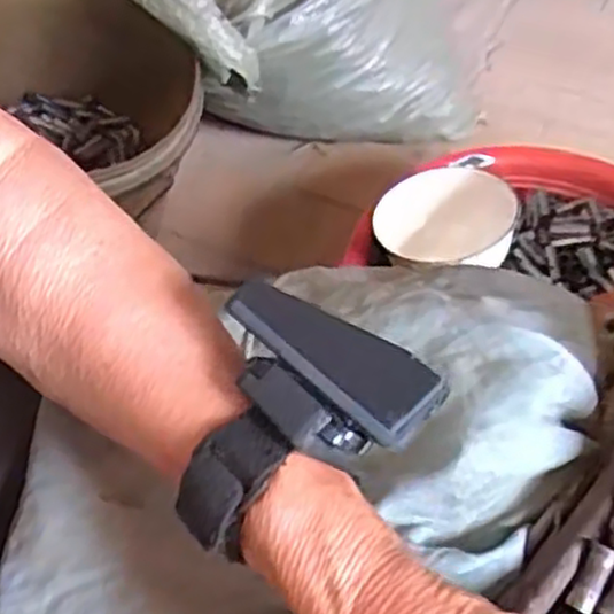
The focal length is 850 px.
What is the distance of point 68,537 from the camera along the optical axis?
334 mm

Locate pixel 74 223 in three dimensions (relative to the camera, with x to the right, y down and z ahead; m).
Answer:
(-0.085, -0.030, 0.305)

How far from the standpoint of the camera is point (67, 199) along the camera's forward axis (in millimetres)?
313

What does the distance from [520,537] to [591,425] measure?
0.219 ft

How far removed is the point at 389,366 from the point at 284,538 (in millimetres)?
61

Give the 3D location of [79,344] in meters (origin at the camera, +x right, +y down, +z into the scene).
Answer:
(-0.080, 0.013, 0.292)

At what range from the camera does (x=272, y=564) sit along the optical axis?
26.0 centimetres

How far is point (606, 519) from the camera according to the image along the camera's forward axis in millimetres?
321

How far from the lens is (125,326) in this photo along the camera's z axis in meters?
0.289

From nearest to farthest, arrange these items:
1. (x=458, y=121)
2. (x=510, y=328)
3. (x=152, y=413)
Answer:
1. (x=152, y=413)
2. (x=510, y=328)
3. (x=458, y=121)

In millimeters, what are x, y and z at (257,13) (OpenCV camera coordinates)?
(-49, -277, 820)

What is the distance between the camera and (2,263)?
298 millimetres

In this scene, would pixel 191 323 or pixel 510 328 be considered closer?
pixel 191 323

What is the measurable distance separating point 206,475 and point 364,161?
34.25 inches

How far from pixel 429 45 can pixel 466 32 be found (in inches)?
9.81

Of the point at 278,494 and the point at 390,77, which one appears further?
the point at 390,77

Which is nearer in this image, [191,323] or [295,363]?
[295,363]

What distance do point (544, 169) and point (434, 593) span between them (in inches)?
29.10

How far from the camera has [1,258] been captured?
0.978 feet

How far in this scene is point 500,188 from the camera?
0.822 metres

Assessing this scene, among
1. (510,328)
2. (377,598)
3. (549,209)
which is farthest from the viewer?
(549,209)

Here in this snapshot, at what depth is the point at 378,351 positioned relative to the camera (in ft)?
0.872

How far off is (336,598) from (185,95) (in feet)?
2.453
